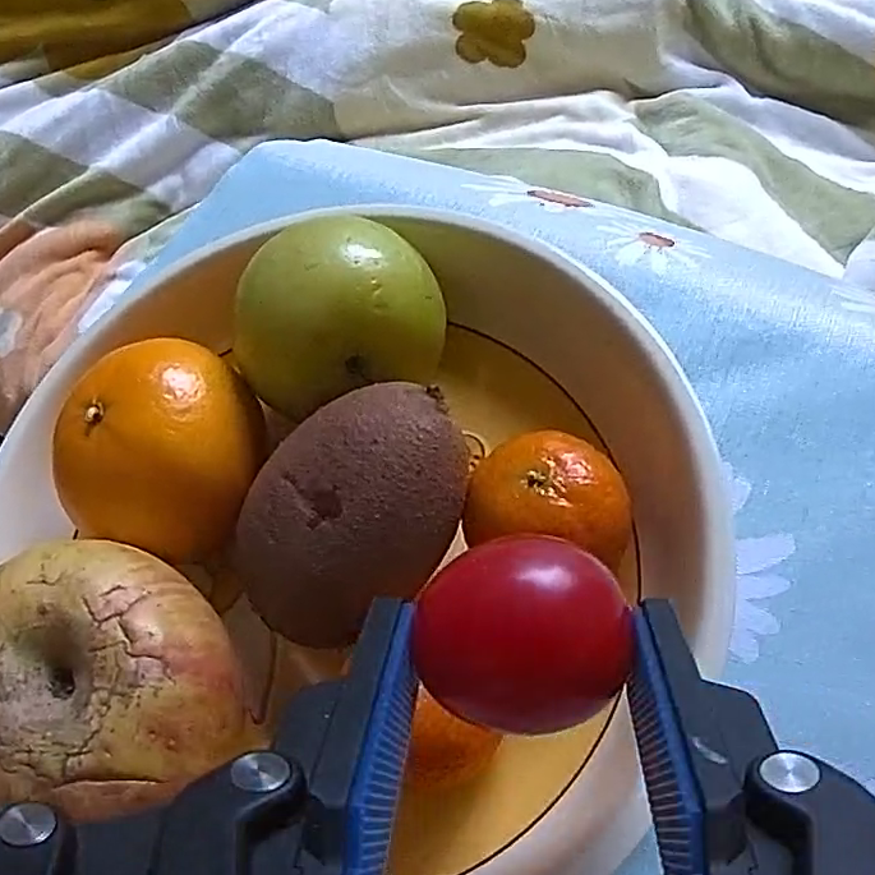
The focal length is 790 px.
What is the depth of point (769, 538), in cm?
18.7
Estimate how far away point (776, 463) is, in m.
0.20
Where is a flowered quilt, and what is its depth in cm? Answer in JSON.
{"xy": [779, 23], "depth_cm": 51.1}
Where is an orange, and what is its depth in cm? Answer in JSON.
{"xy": [162, 433], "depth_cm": 16.7}
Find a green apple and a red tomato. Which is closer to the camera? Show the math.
Green apple: at (339, 307), depth ≈ 17.8 cm
Red tomato: at (524, 629), depth ≈ 10.7 cm
Comparison: 10.7 < 17.8
Answer: red tomato
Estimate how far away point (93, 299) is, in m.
0.53
